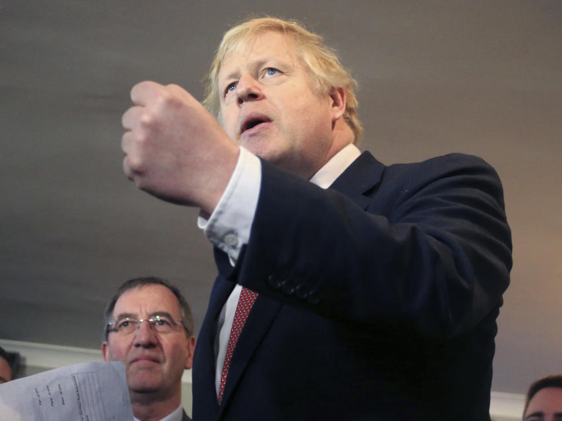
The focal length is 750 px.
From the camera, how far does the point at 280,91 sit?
1160mm

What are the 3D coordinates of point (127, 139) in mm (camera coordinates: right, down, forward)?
(-126, -59, 620)

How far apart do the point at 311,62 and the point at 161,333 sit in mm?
1290

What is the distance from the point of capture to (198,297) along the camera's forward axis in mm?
6079

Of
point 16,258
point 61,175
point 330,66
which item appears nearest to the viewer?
point 330,66

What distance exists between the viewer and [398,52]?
10.4ft

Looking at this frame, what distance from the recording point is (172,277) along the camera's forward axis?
5.75 meters

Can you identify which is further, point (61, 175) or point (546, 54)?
point (61, 175)

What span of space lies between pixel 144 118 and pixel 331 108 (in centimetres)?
73

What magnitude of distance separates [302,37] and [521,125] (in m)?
2.56

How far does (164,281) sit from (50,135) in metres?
1.78

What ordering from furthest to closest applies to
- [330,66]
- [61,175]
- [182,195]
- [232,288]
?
[61,175]
[330,66]
[232,288]
[182,195]

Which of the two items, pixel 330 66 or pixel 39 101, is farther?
pixel 39 101

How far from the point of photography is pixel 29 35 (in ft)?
10.6

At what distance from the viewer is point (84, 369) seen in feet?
3.39

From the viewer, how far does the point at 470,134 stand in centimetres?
372

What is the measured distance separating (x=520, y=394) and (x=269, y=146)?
7.42 m

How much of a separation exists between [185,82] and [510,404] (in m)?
5.78

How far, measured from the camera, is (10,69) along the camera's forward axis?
3.47 metres

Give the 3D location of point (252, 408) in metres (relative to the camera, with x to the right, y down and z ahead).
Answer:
(-0.03, 0.21, 0.80)

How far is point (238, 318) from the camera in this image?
3.07 ft

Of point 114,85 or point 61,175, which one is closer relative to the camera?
point 114,85

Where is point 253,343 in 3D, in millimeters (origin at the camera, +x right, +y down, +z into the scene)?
(-29, 145, 823)
